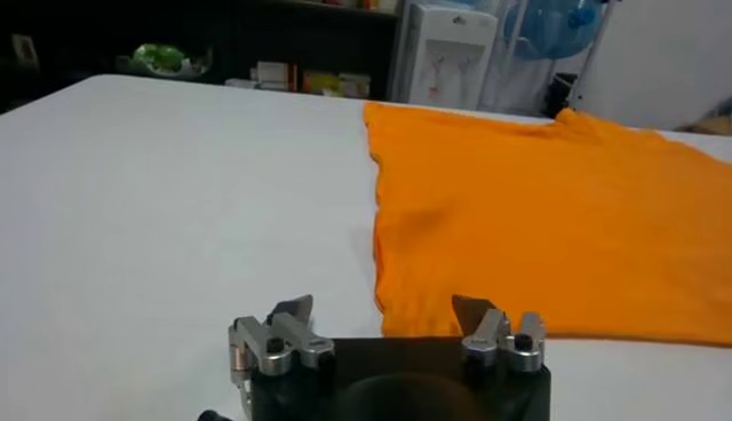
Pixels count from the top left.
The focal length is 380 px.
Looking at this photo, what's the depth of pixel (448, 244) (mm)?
It's about 310 millimetres away.

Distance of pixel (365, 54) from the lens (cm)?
179.3 centimetres.

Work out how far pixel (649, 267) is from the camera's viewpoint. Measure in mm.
Depth: 312 millimetres.

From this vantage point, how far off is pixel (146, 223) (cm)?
It's 29.9 centimetres away.

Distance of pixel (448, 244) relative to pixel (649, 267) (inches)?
Just about 6.7 inches.

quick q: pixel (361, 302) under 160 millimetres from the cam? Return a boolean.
false

